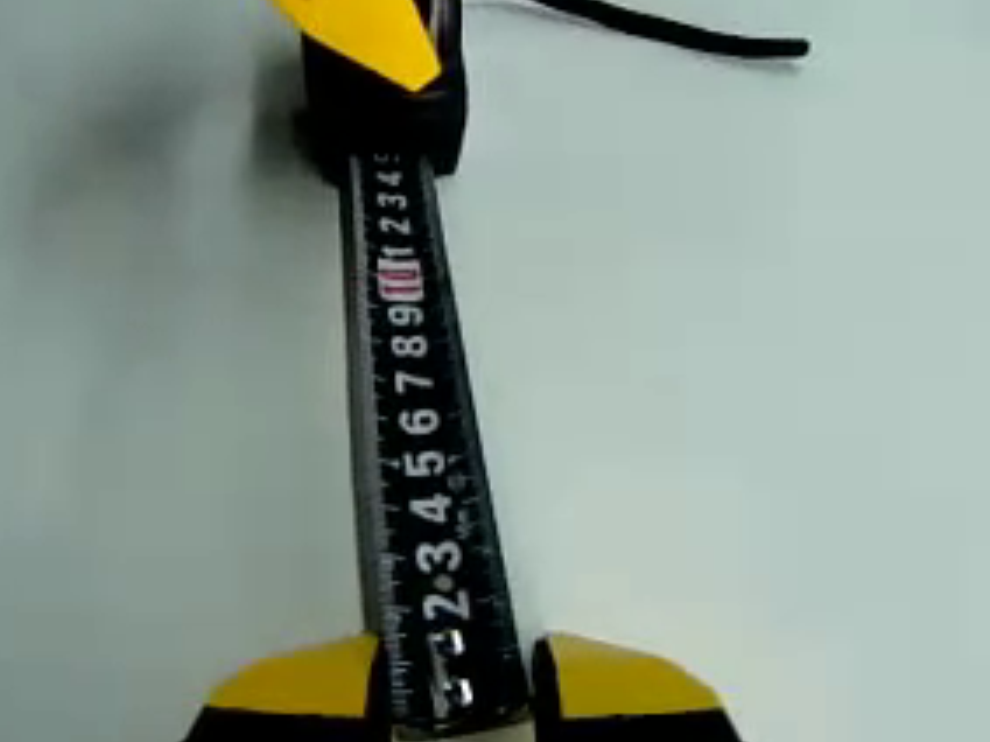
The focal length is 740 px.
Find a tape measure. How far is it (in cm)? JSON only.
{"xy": [435, 582], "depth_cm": 11.7}
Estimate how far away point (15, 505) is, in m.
0.14
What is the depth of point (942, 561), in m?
0.14
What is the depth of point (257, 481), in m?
0.15
